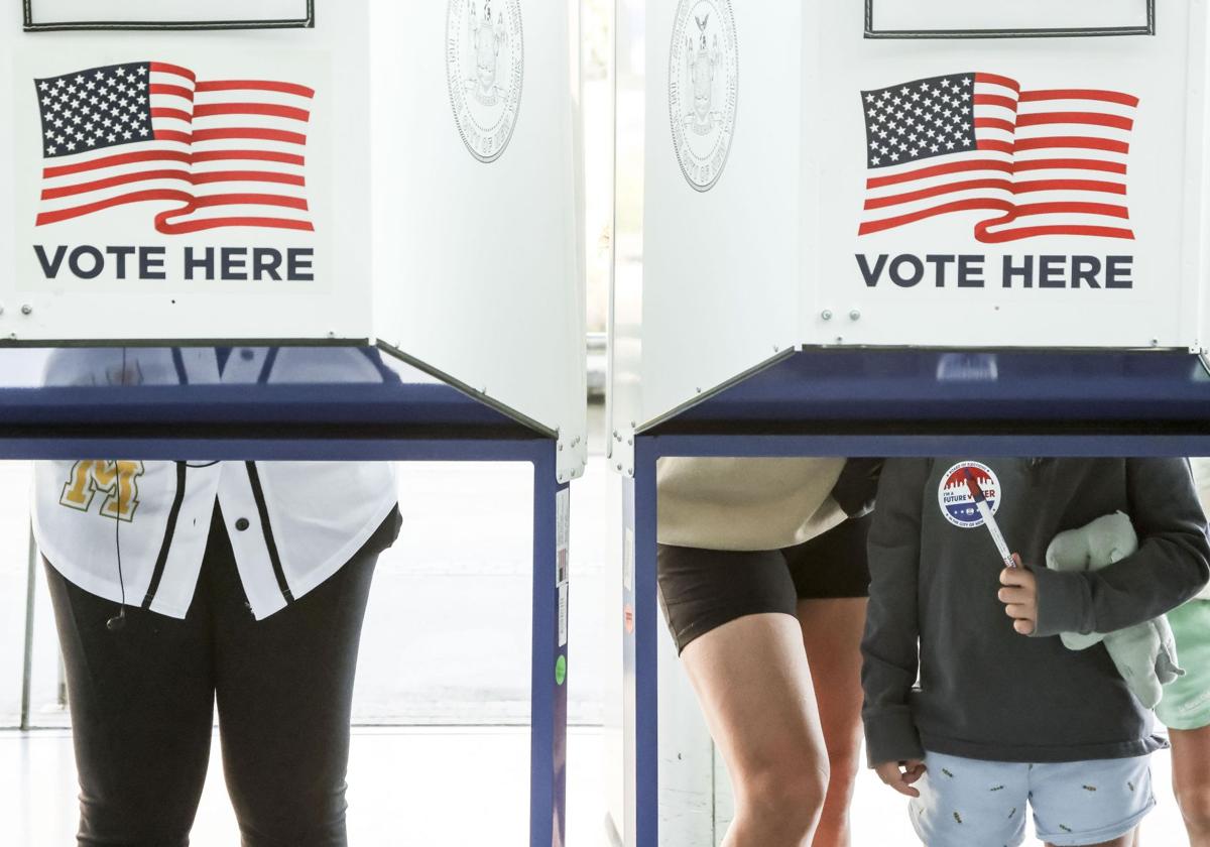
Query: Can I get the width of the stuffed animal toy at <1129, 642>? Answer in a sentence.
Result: The real width of the stuffed animal toy at <1129, 642> is roughly 0.14 m.
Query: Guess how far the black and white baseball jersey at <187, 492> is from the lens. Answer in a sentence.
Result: The range from the camera to the black and white baseball jersey at <187, 492> is 2.74 m.
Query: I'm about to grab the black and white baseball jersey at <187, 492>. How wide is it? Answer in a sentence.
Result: The black and white baseball jersey at <187, 492> is roughly 0.49 m across.
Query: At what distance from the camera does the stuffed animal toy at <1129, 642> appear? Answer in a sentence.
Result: The camera sees the stuffed animal toy at <1129, 642> at a depth of 2.83 m.
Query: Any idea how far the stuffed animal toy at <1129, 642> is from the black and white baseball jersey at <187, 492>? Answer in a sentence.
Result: The vector from the stuffed animal toy at <1129, 642> to the black and white baseball jersey at <187, 492> has a length of 1.31 m.
